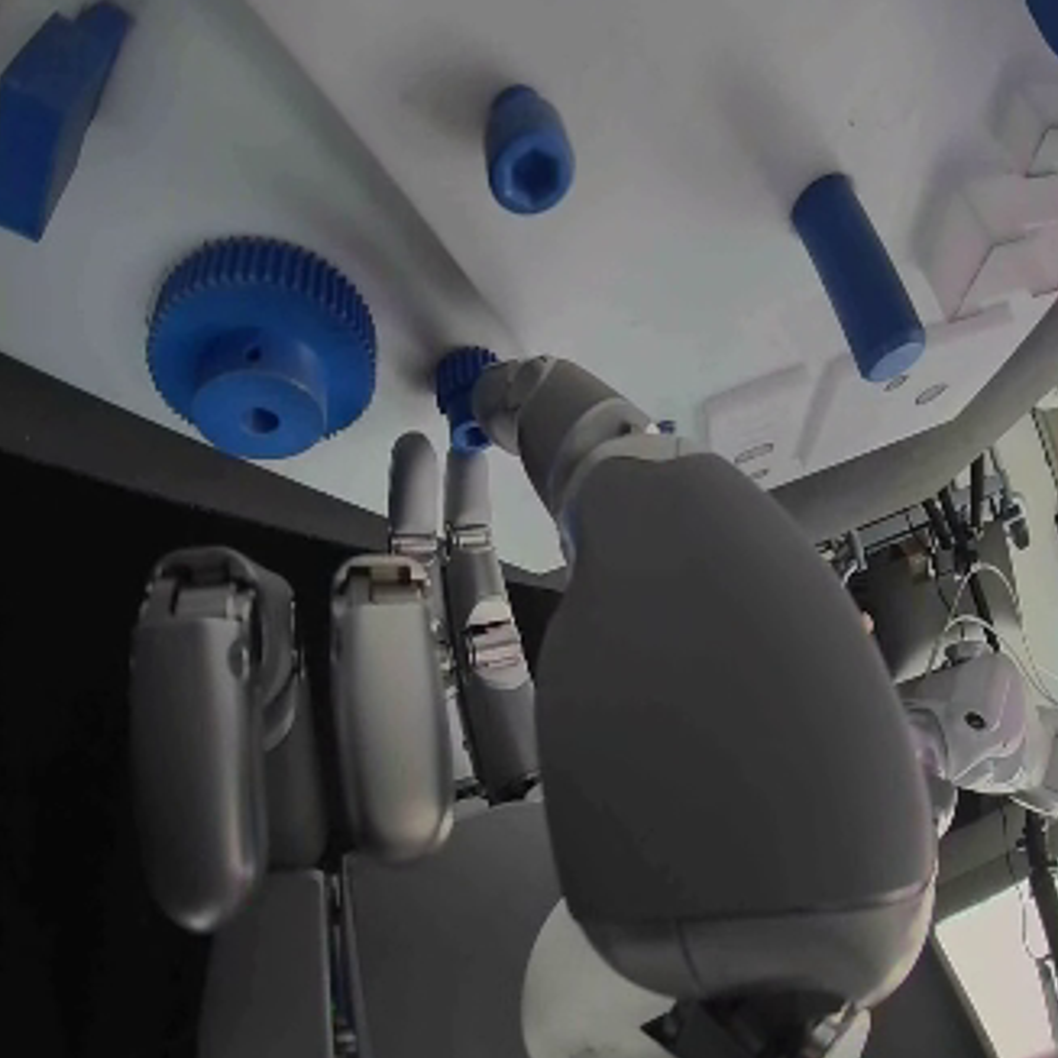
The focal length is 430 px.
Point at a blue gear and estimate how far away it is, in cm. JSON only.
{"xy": [263, 341], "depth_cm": 8.1}
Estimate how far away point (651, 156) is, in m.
0.07
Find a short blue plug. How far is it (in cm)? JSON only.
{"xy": [529, 147], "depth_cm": 5.1}
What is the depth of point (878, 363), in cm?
7.3
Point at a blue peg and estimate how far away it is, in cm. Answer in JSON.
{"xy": [859, 270], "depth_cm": 7.2}
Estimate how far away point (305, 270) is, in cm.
8.0
